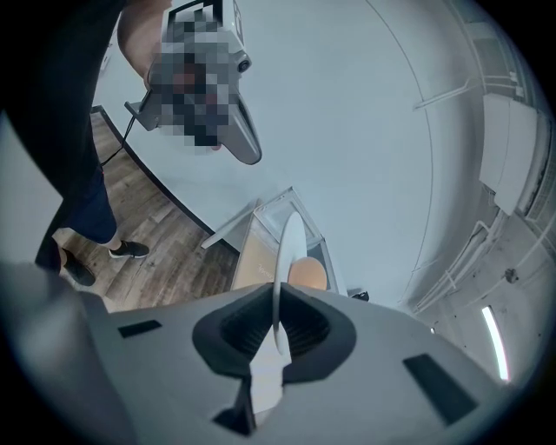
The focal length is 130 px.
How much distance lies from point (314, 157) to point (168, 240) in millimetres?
1239

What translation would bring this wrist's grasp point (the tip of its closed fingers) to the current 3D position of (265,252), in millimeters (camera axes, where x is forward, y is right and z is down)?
(523, -55, 102)

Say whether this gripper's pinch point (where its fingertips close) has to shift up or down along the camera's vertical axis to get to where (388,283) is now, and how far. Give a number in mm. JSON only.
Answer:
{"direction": "down", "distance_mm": 1149}

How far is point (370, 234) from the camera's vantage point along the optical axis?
1.160 m

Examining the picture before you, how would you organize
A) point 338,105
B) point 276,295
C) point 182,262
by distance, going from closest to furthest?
point 276,295 → point 338,105 → point 182,262

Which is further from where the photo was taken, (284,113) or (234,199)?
(234,199)

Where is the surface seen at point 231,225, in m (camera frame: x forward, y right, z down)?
(0.941, -0.345, 0.034)

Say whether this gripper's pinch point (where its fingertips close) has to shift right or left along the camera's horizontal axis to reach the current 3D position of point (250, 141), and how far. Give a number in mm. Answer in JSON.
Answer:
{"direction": "left", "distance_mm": 21}

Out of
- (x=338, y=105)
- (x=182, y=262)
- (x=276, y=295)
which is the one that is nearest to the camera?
(x=276, y=295)

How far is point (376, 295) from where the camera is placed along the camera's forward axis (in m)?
2.239

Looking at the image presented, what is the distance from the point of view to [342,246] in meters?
1.276

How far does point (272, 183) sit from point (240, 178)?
0.757 feet

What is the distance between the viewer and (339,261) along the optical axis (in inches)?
56.63

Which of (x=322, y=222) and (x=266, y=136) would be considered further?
(x=322, y=222)

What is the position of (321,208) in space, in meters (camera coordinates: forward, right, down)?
(1.004, 0.340, -0.101)

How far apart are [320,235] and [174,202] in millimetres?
1234

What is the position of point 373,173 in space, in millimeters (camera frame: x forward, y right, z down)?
(799, 690, -345)

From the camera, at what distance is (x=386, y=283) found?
1908 millimetres

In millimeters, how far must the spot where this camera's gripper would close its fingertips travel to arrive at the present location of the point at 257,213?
579

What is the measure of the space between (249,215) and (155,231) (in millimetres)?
759

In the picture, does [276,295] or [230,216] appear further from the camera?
[230,216]

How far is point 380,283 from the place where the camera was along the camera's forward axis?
6.205 ft

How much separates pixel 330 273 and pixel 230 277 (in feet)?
3.355

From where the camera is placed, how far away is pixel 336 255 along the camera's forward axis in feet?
4.514

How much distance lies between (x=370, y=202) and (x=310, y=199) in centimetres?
51.7

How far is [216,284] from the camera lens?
3.457ft

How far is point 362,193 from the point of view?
90.3 centimetres
